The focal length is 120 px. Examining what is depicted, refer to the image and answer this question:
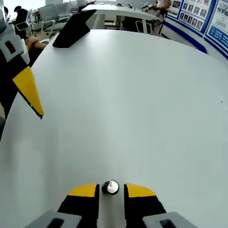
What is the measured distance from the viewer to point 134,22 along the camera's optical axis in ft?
5.727

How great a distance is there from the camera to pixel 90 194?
2.97 inches

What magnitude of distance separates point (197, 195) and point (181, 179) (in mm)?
49

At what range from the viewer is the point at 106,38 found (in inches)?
16.53

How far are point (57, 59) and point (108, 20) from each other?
4334 mm

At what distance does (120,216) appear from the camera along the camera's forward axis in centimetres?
11.7

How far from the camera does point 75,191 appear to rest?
0.256ft

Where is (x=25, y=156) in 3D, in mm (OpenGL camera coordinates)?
(-137, -62, -147)

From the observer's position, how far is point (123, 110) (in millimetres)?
216

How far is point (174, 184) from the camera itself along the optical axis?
14.7 cm

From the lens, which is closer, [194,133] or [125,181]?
[125,181]

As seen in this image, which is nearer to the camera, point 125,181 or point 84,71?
point 125,181

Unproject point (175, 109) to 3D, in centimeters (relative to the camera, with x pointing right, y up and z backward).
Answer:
(12.8, 1.1, -23.5)

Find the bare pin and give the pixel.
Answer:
(111, 187)

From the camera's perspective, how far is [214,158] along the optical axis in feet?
0.581

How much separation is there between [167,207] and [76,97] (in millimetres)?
239

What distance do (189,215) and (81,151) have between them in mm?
201
